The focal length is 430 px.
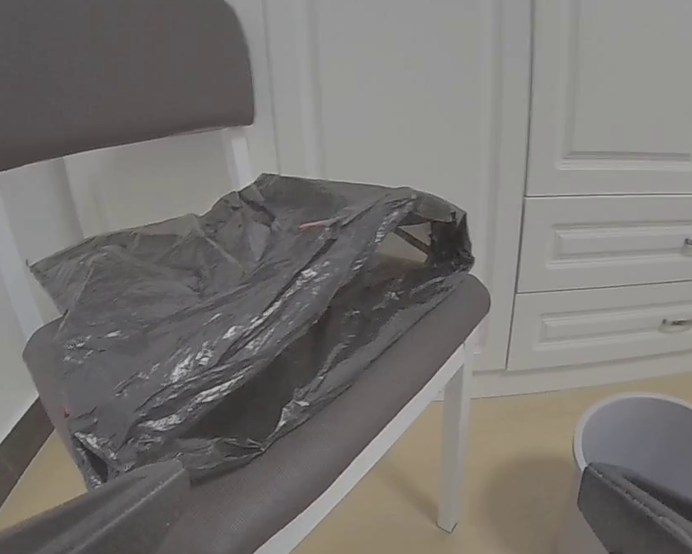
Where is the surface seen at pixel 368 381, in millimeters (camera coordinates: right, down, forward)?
(15, 74, 301)

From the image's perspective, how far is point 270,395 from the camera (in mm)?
249

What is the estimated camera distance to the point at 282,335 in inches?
8.80

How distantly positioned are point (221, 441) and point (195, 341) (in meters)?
0.058

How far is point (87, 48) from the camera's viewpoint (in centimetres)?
40.2

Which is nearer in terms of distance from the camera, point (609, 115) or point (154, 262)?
point (154, 262)

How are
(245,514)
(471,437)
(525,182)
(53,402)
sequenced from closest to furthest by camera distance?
(245,514) < (53,402) < (525,182) < (471,437)

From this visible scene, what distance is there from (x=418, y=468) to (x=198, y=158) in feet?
2.135

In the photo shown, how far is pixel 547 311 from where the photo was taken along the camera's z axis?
76.9cm

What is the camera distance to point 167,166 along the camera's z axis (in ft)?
2.230

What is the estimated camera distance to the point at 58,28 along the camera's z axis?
1.230 ft

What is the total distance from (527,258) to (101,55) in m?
0.705

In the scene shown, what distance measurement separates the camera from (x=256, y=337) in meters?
0.217

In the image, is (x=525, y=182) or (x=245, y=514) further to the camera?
(x=525, y=182)

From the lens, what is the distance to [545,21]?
54.4 centimetres

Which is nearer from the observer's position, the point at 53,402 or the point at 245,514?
the point at 245,514

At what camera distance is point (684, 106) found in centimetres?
57.5

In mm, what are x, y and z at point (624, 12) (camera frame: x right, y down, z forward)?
(431, -415, 521)

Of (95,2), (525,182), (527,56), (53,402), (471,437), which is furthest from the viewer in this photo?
(471,437)

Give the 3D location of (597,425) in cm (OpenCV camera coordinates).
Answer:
(33.7, 20.5, 51.2)

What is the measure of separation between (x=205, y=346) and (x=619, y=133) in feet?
2.339

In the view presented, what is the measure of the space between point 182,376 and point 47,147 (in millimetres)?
359

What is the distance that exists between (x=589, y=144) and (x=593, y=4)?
0.226 metres
